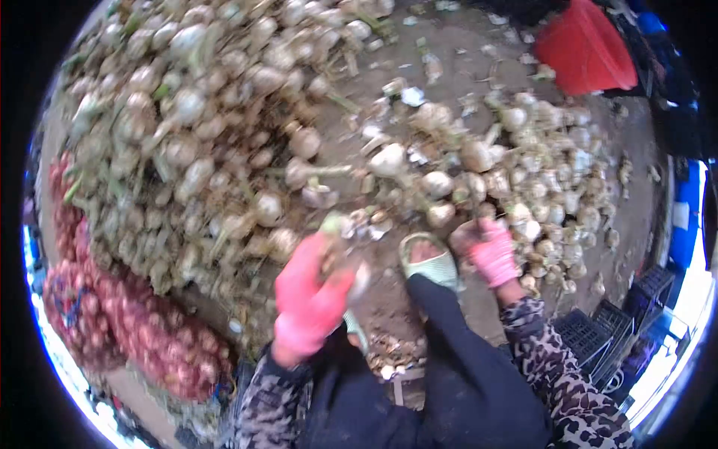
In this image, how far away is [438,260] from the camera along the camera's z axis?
16.52 inches

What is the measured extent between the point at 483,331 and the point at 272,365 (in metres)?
0.568

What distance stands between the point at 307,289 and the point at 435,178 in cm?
28.1

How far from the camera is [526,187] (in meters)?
0.378

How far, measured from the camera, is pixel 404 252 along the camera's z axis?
436mm

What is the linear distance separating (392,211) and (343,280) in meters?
0.235

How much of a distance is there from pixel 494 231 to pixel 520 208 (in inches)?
4.63

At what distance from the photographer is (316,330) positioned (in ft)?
0.656

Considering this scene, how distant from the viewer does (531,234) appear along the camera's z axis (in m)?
0.376

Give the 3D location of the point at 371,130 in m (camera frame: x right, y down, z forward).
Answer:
(-0.001, -0.166, 0.399)

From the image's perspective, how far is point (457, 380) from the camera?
185 millimetres

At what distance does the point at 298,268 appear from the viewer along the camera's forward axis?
0.677ft

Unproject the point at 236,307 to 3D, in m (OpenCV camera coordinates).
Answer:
(-0.337, 0.214, 0.469)

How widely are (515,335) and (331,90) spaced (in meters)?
0.511

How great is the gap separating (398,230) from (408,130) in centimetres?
19.2

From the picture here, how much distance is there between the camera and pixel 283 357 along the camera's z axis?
19.7 centimetres

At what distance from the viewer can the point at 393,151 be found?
1.234 ft

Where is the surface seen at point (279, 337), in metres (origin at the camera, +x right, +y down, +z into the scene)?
(-0.097, 0.121, 0.204)
